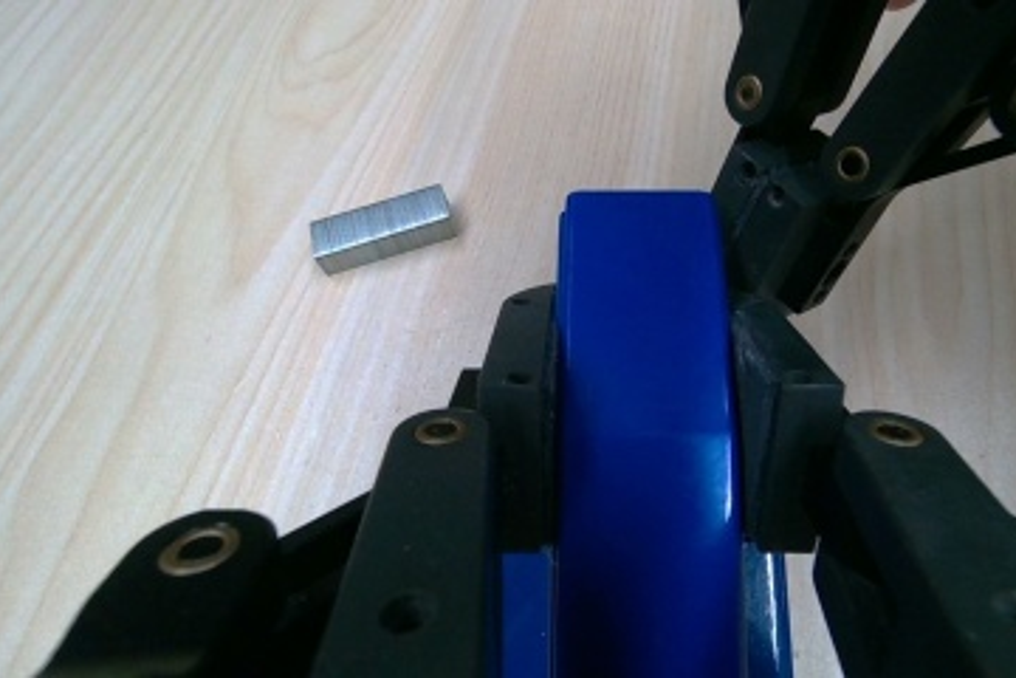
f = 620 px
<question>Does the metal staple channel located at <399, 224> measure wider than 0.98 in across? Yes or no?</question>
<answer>no</answer>
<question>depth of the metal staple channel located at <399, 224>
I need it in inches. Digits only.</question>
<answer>6.2</answer>
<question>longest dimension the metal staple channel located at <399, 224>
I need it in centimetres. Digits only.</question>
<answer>3.6</answer>
